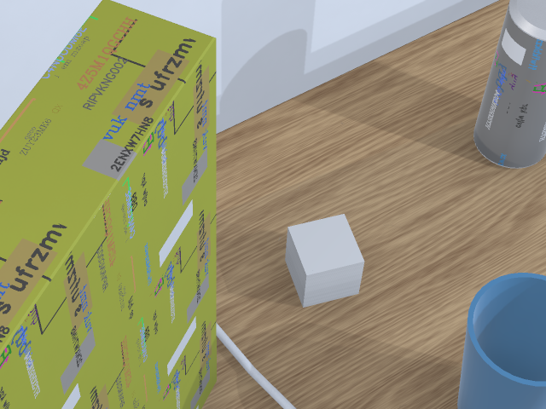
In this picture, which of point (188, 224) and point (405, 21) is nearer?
point (188, 224)

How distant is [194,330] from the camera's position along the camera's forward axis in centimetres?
61.6

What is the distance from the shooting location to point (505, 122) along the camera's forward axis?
2.573 feet

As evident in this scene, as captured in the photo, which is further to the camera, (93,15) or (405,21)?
(405,21)

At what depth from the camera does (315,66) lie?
0.93 meters

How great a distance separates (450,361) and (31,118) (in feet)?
1.22

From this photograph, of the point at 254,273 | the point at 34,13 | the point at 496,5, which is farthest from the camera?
the point at 496,5

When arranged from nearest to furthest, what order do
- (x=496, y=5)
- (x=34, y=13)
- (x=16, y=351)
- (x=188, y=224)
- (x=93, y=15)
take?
(x=16, y=351), (x=93, y=15), (x=188, y=224), (x=34, y=13), (x=496, y=5)

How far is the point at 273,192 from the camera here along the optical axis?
802 millimetres

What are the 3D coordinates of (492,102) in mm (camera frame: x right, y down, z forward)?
(147, -68, 784)

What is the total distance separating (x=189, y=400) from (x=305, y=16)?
33.3 centimetres

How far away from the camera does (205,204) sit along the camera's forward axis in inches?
21.59

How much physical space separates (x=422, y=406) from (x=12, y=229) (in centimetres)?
36.6

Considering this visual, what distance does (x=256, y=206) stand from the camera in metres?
0.79

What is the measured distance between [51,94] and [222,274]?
325 millimetres

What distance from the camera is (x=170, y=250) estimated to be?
0.52 meters

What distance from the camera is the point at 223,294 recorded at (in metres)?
0.75

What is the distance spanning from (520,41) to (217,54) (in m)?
0.23

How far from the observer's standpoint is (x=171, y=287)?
54.7 centimetres

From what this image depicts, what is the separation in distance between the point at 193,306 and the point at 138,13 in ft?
0.57

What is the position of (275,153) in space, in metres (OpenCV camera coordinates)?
(0.002, -0.036, 0.822)

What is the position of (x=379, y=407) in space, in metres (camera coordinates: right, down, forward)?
(0.064, 0.123, 0.709)
